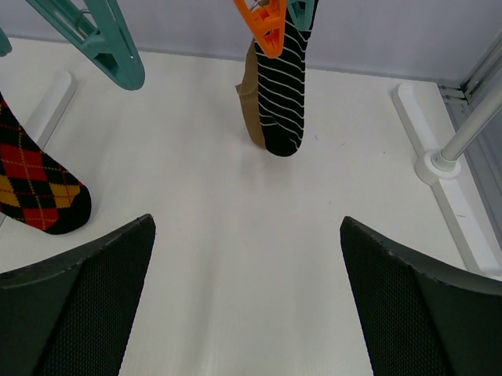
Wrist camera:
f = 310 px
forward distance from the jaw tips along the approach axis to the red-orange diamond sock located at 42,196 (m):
0.126
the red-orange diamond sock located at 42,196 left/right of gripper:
left
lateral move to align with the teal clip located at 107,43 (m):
0.067 to the left
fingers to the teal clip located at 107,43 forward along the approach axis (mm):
64
